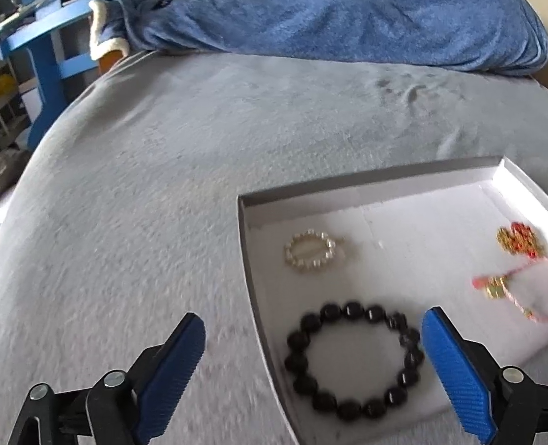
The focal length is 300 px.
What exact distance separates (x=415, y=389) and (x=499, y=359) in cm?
6.9

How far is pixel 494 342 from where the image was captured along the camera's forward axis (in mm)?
159

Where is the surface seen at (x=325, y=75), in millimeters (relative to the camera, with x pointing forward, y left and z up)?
(539, -93, 289)

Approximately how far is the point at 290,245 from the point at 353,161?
14.5 centimetres

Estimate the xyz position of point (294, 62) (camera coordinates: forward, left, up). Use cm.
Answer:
(61.8, -3.8, 35.9)

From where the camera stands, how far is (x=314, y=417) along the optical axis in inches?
5.61

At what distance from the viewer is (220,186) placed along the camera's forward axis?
298mm

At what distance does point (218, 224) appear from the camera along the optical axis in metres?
0.261

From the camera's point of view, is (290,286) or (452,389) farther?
(290,286)

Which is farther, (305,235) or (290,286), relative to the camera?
(305,235)

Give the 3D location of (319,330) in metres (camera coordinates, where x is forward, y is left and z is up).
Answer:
(0.183, -0.028, -0.068)

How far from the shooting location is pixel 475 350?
71 millimetres

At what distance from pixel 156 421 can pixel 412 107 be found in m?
0.495

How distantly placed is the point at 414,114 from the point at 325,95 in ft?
0.466

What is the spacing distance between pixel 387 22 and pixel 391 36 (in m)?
0.041

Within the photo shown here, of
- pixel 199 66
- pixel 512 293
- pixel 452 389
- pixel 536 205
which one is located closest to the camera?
pixel 452 389

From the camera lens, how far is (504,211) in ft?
0.811

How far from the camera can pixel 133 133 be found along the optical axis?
0.391 metres

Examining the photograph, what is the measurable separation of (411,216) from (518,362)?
0.513ft

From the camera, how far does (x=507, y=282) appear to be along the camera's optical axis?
0.625 ft

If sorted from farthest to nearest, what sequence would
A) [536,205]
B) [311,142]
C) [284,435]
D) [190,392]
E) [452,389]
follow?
1. [311,142]
2. [536,205]
3. [190,392]
4. [284,435]
5. [452,389]

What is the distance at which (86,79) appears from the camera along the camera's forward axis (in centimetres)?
130.8
